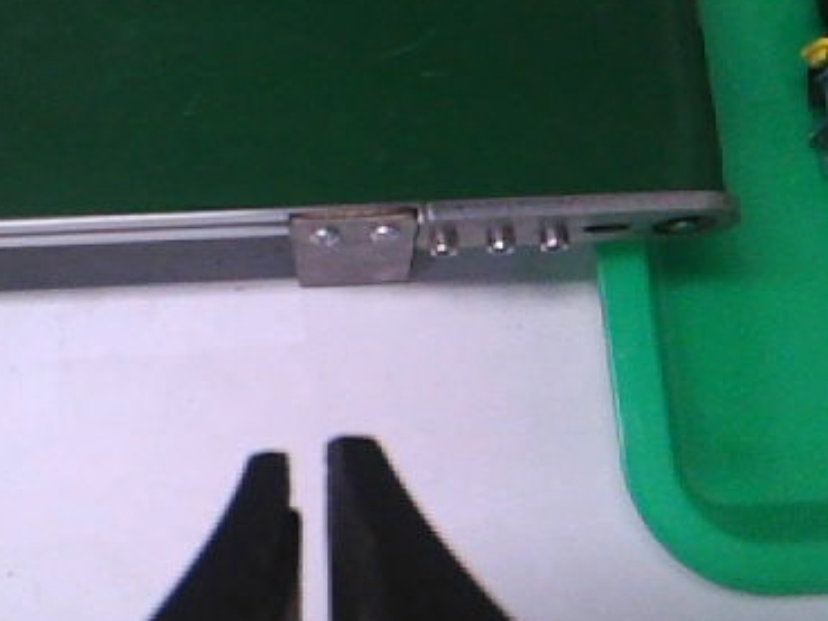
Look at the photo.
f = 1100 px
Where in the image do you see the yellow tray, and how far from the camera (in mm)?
This image doesn't seem to have a yellow tray in it.

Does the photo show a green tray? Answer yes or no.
Yes

